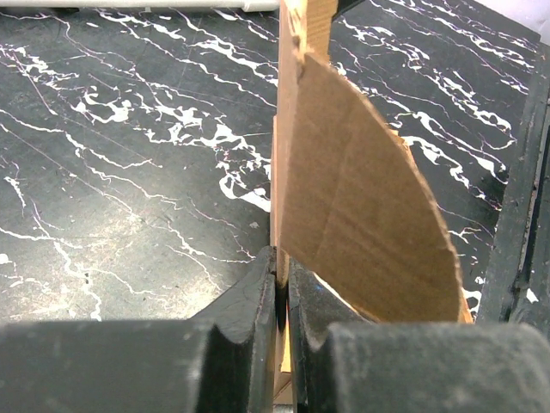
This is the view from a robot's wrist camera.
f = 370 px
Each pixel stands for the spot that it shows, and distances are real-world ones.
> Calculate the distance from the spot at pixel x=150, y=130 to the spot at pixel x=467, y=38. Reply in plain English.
The vector from the spot at pixel x=150, y=130 to the spot at pixel x=467, y=38 has a length of 17.6 inches.
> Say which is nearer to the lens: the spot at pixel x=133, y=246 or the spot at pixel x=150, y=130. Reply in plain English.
Comparing the spot at pixel x=133, y=246 and the spot at pixel x=150, y=130, the smaller distance from the camera belongs to the spot at pixel x=133, y=246.
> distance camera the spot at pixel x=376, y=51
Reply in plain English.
As far as I can tell, the spot at pixel x=376, y=51 is 16.9 inches from the camera.
